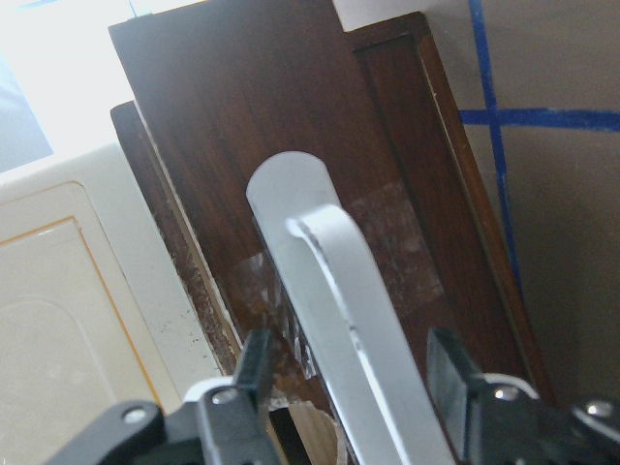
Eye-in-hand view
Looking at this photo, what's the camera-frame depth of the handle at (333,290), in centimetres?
That's 12.7 centimetres.
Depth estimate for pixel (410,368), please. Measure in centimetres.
Around 13.1 centimetres.
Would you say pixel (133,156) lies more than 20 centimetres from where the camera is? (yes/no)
yes
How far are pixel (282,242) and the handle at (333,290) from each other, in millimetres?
Roughly 31 millimetres in a straight line.
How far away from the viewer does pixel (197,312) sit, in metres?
The camera is 0.273 metres from pixel (197,312).
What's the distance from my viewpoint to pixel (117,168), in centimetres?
Close to 26.4 centimetres.
